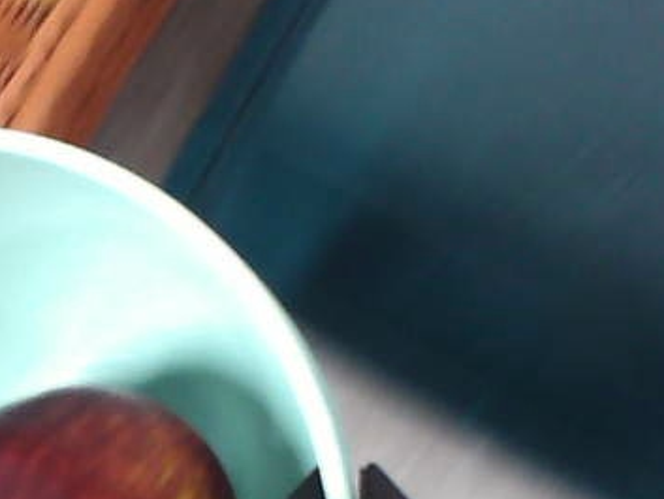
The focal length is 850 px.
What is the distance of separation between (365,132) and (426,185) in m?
0.028

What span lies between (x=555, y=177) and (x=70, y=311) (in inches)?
6.12

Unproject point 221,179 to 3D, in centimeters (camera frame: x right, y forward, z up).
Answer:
(-3.7, 28.8, 2.3)

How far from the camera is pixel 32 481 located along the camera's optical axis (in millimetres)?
112

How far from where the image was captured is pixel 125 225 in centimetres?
13.3

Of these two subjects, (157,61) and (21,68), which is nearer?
(21,68)

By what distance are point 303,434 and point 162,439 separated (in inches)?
0.84

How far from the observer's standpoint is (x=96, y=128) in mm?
309

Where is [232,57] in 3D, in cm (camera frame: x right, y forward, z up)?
(-3.5, 30.0, 6.7)

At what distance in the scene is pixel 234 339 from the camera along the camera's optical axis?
0.478 feet

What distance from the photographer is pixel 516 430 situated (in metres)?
0.238

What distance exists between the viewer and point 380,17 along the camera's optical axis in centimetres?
28.9

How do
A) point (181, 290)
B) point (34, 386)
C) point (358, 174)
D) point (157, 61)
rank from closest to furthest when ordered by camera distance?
point (181, 290) < point (34, 386) < point (358, 174) < point (157, 61)

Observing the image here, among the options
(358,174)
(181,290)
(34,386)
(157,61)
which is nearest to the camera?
(181,290)

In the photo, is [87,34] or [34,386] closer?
[34,386]

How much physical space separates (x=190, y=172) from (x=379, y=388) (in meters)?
0.099

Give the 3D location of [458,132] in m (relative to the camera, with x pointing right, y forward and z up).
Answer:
(0.040, 0.269, 0.037)

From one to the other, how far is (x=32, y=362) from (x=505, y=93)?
16.8 centimetres

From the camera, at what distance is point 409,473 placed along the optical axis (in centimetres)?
24.6

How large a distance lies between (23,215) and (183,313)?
31mm

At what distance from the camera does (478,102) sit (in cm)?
27.0

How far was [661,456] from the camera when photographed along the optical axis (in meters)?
0.226

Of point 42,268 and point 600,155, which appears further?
point 600,155
